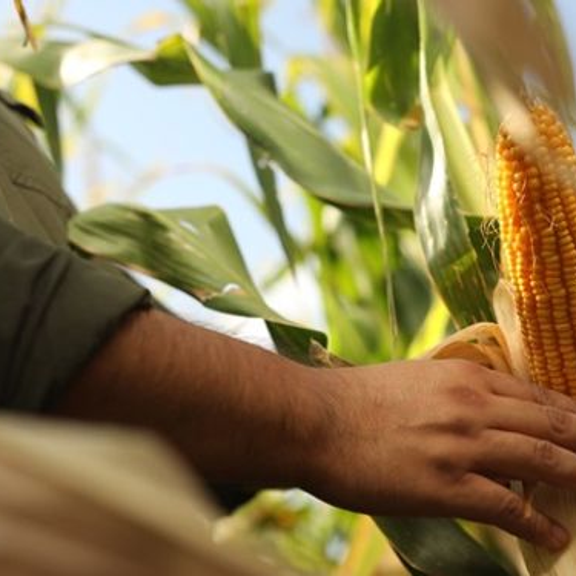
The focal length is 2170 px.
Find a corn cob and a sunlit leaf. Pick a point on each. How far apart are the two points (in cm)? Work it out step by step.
Corn cob: at (561, 266), depth ≈ 110.4 cm
Sunlit leaf: at (186, 260), depth ≈ 138.5 cm
Gap in the image plane ≈ 21.9 cm
Depth gap = 138.5 - 110.4 = 28.1 cm
Total distance = √(gap in the image plane² + depth gap²) = √(21.9² + 28.1²) = 35.6 cm
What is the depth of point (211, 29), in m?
1.592
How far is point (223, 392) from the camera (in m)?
1.039
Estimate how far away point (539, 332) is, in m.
1.131
